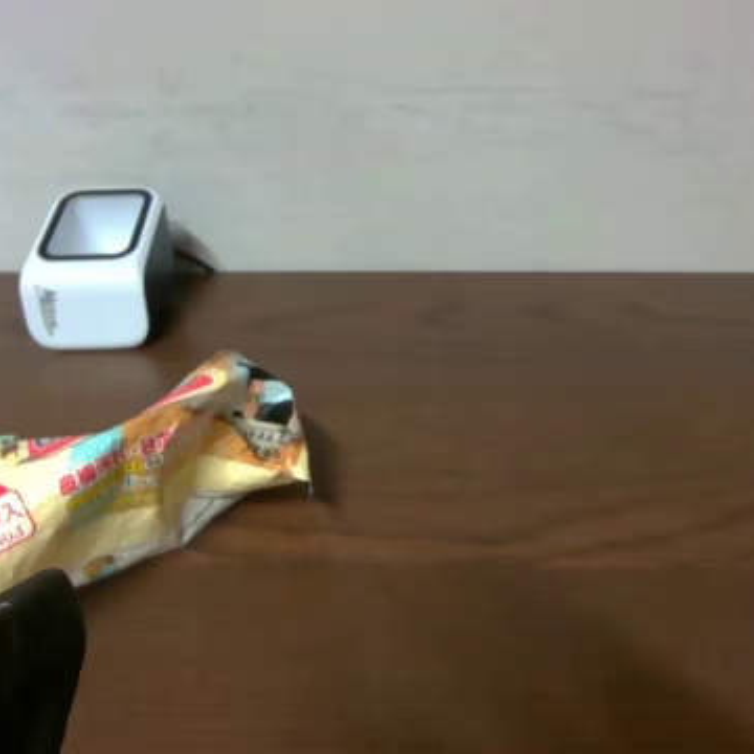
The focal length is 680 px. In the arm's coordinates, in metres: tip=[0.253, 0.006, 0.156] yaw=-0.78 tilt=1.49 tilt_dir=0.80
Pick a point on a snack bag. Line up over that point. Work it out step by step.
Snack bag: pixel (7, 505)
Where the gripper would land: below the image
Gap right in the image ≈ -0.154 m
Gap up in the image ≈ 0.130 m
Image right, in the arm's axes = (cos(yaw), sin(yaw)) = (cos(-0.78), sin(-0.78)) = (0.711, -0.703)
Image up, in the arm's axes = (-sin(yaw), cos(yaw)) = (0.703, 0.711)
Move = gap right × image right + gap up × image up = -0.154 × (0.711, -0.703) + 0.130 × (0.703, 0.711) = (-0.018, 0.201) m
Goal = tip + move = (0.253, 0.006) + (-0.018, 0.201) = (0.235, 0.207) m
Distance to move = √((-0.018)² + 0.201²) = 0.202 m
Already lined up (within 0.02 m)? 0.202 ≥ 0.02, so no
